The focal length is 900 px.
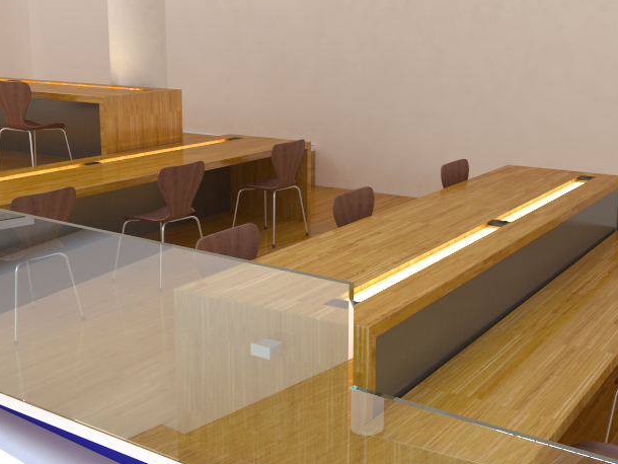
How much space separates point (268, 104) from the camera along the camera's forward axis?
27.5ft

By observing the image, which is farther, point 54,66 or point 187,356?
point 54,66

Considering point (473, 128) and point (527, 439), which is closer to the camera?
point (527, 439)

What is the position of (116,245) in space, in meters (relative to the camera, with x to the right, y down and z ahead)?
(-0.67, 0.05, 3.19)

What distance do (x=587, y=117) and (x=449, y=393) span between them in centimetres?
436

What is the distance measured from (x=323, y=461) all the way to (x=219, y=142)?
14.1ft

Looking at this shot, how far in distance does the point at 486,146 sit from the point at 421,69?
0.86m

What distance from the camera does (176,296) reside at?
3.05m

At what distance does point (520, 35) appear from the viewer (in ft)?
22.8

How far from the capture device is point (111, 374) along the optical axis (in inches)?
131

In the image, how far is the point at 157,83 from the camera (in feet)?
23.0

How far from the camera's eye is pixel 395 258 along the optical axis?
3.49 meters

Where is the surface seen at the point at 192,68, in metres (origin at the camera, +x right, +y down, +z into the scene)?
(-1.12, -1.59, 8.80)

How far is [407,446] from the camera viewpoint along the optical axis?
8.46ft

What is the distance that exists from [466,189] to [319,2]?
3577 millimetres

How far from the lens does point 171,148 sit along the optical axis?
6.37 m

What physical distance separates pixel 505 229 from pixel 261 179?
3.28 m

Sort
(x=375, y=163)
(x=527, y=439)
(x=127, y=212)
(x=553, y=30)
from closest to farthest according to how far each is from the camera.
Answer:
(x=527, y=439) < (x=127, y=212) < (x=553, y=30) < (x=375, y=163)

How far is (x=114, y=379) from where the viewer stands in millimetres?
3334

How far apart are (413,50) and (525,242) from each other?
12.9ft

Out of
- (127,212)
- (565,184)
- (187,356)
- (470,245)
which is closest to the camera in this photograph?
(187,356)

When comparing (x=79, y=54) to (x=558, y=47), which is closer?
(x=558, y=47)

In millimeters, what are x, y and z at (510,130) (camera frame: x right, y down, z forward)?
(1625, -823, 7142)
